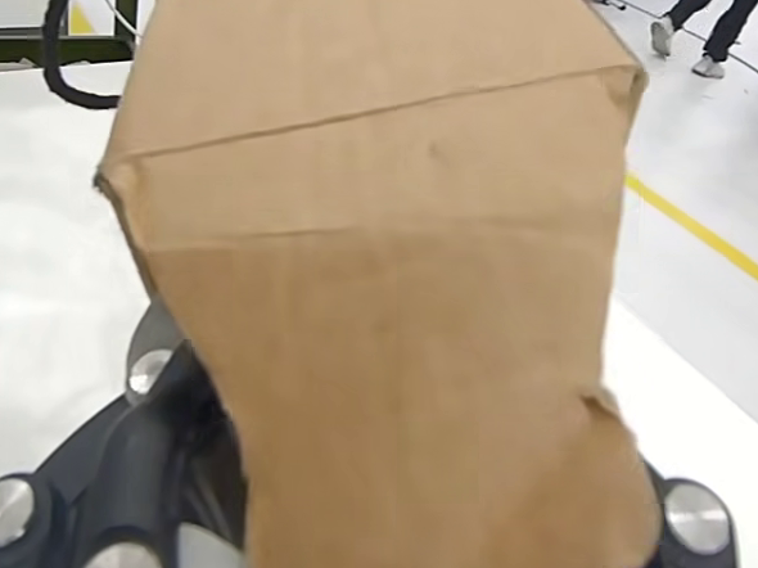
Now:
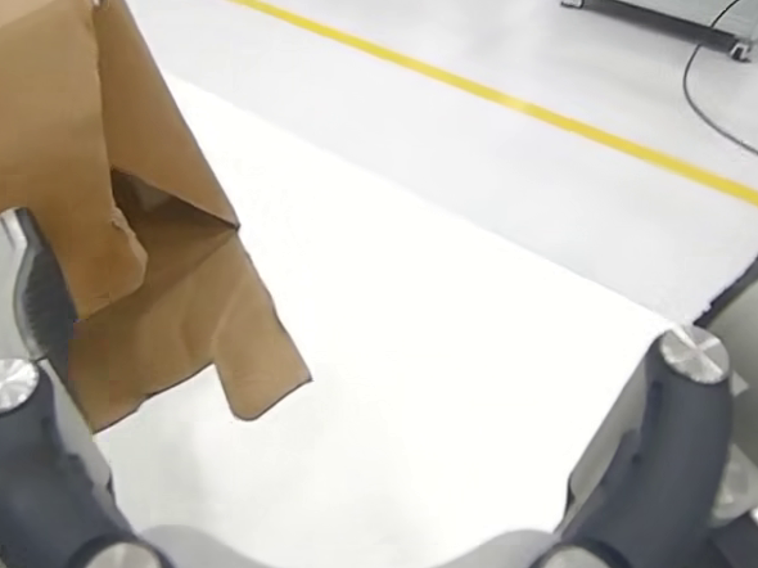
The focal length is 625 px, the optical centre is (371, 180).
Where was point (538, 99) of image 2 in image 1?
[725, 232]
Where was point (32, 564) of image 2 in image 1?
on the gripper
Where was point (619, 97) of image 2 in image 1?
out of view
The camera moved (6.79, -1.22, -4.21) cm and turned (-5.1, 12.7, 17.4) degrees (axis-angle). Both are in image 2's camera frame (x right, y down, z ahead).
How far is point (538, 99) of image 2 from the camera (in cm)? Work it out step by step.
Match in image 1: (725, 232)
Lens distortion: too large to triangulate
Depth by eye ≈ 233.5 cm
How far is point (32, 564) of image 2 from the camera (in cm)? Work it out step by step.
Match in image 1: it moves with the camera, so can't triangulate
Depth by eye ≈ 6.4 cm
